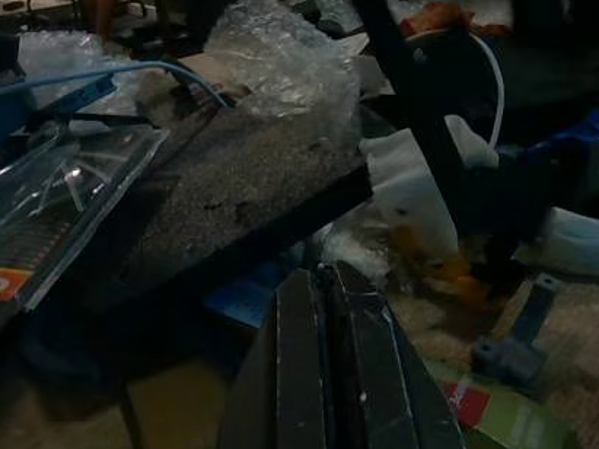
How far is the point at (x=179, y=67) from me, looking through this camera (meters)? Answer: ~0.383 meters
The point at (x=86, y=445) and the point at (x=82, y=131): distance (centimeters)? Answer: ~16.0 centimeters
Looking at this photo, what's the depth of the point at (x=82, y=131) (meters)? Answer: ~0.313 meters
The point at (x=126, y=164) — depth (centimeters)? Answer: ~27.8 centimeters
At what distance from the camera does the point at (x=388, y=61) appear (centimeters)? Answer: ~25.0 centimeters
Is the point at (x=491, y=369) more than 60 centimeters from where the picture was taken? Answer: nope
